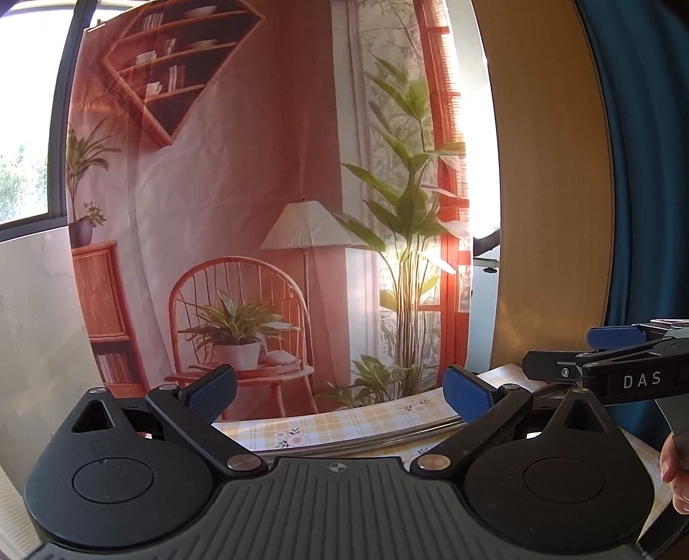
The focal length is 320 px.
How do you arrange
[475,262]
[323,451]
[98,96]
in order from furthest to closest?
[475,262]
[98,96]
[323,451]

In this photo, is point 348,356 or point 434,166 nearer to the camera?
point 434,166

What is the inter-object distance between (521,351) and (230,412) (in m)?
0.890

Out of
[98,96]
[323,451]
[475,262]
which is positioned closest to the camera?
[323,451]

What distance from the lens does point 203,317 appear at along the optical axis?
854 millimetres

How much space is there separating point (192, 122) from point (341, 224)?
0.505 meters

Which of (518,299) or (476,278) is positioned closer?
(518,299)

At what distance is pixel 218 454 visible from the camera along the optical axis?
62mm

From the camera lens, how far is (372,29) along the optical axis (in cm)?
71.2

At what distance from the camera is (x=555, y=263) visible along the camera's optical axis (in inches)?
26.45

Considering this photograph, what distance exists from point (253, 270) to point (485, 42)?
36.23 inches

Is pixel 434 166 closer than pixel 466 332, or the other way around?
pixel 434 166

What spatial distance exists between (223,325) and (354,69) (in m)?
0.813

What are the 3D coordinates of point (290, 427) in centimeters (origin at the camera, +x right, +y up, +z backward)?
(-10.0, -28.2, -61.5)

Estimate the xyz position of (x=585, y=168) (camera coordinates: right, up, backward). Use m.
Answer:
(0.595, 0.295, -0.567)

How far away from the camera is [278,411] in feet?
3.126

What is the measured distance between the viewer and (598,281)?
0.603 m

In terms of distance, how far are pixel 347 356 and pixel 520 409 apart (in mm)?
884

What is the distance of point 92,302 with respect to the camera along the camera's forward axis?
31.00 inches

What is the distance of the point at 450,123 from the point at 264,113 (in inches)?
20.80

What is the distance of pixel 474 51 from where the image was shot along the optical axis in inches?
30.44

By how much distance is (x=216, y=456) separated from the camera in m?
0.061

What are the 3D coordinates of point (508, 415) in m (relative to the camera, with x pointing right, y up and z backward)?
(0.047, -0.035, -0.076)
